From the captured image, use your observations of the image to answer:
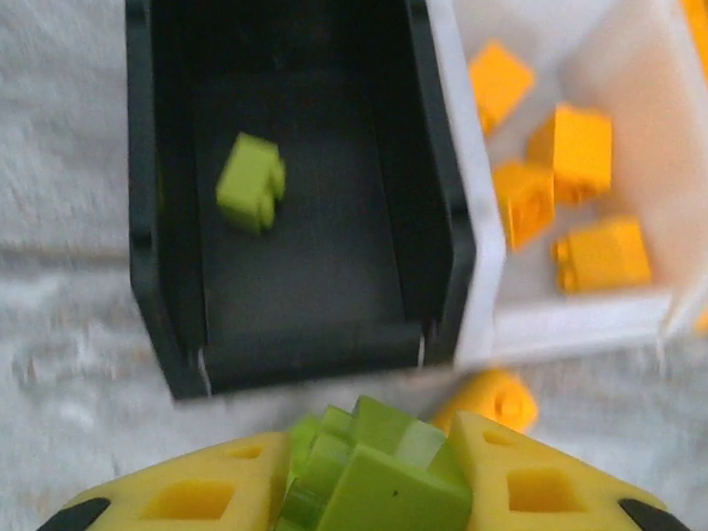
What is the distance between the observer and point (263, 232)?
0.799 ft

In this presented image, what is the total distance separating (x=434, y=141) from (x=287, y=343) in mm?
98

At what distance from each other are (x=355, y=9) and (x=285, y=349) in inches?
6.24

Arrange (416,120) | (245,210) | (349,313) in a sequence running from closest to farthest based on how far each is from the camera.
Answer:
(416,120), (245,210), (349,313)

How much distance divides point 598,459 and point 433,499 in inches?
8.77

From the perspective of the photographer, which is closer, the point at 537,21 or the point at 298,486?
the point at 298,486

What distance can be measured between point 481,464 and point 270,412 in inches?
6.78

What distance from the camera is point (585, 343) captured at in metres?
0.219

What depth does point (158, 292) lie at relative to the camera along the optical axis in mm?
158

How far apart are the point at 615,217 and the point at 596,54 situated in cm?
8.7

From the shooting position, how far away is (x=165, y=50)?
0.198 metres

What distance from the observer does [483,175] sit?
181 millimetres

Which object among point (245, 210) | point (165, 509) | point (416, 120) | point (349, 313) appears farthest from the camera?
point (349, 313)

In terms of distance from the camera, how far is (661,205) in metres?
0.222

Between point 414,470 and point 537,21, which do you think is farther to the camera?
point 537,21

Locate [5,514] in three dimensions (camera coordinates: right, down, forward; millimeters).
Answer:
(-150, 107, 200)

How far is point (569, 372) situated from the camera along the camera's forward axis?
24.8cm

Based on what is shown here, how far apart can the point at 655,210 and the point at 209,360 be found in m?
0.216

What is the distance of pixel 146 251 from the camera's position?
159mm

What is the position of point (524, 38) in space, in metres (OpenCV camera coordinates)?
(0.092, -0.123, 0.256)

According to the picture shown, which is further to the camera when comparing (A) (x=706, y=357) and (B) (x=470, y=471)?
(A) (x=706, y=357)

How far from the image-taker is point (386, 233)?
250 millimetres

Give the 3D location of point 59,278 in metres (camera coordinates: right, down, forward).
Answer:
(-0.143, 0.006, 0.227)
